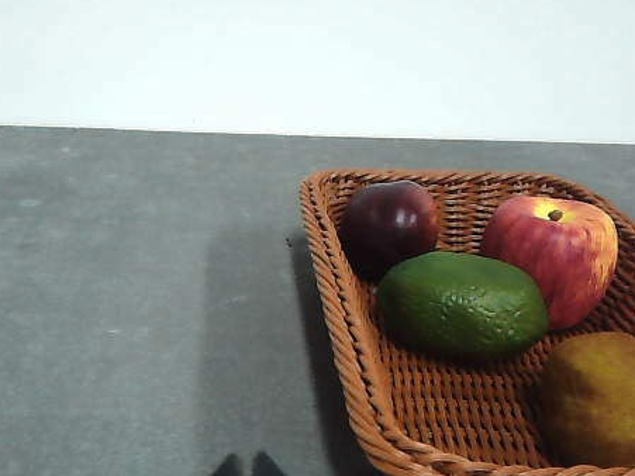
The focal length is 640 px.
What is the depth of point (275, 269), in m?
0.441
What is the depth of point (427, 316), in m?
0.319
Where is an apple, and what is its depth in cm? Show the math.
Position in the image: (551, 255)
Edges: (512, 197), (602, 296)
Size in pixels = √((602 - 512)² + (296 - 197)²) = 134 px
Actual size ≈ 7.2 cm
Distance from the camera = focal length × actual size / size in pixels = 640 × 7.2 / 134 = 34.4 cm
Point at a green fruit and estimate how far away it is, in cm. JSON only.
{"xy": [463, 302], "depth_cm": 31.0}
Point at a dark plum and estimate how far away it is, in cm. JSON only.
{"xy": [387, 226], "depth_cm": 37.8}
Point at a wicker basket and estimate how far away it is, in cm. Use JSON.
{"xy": [449, 473], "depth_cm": 20.5}
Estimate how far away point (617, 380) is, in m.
0.257
